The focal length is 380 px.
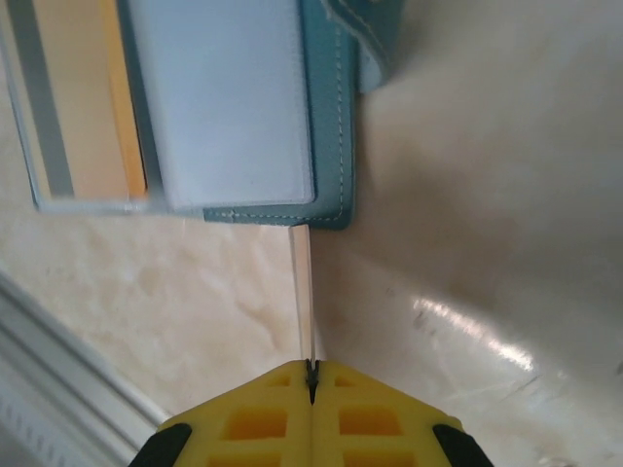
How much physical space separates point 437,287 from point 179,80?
0.362 feet

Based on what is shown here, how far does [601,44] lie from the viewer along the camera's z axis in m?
0.089

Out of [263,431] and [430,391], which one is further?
[430,391]

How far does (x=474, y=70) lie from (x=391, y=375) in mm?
100

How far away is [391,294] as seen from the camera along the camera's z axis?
12.7 centimetres

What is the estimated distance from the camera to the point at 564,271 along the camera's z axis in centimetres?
10.4

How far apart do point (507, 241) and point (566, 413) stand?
5.6 centimetres

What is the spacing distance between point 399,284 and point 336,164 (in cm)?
4.4

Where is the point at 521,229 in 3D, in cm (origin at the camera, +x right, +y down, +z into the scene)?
(5.8, -0.2, 10.6)

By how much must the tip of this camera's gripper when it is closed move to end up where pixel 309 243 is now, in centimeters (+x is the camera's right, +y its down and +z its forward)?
(-0.2, -3.3, 4.2)

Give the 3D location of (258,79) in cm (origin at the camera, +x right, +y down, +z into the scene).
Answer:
(-1.7, -4.9, 11.9)

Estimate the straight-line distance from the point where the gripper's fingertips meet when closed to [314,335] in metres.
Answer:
0.051

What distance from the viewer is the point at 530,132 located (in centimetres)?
9.9

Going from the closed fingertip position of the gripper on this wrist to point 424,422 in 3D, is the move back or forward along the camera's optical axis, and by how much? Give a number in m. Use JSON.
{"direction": "back", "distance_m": 0.030}

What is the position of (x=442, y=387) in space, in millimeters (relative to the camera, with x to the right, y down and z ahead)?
(44, 50, 128)

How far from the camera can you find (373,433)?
0.234 feet

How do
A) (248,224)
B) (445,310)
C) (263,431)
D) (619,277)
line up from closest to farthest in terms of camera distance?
1. (263,431)
2. (619,277)
3. (445,310)
4. (248,224)

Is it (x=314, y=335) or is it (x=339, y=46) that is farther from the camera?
(x=314, y=335)

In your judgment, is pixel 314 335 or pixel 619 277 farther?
pixel 314 335

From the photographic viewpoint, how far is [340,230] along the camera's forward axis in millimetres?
129

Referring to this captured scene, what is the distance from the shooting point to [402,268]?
0.123 m

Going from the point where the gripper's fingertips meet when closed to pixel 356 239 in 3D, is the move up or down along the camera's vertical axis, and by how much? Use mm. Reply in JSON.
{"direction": "up", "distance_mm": 35}

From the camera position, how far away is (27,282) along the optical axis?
219 millimetres

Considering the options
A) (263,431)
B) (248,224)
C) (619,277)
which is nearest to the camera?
(263,431)

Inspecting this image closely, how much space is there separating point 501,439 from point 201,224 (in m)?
0.132

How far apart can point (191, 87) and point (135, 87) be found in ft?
0.076

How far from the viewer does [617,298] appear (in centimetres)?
10.0
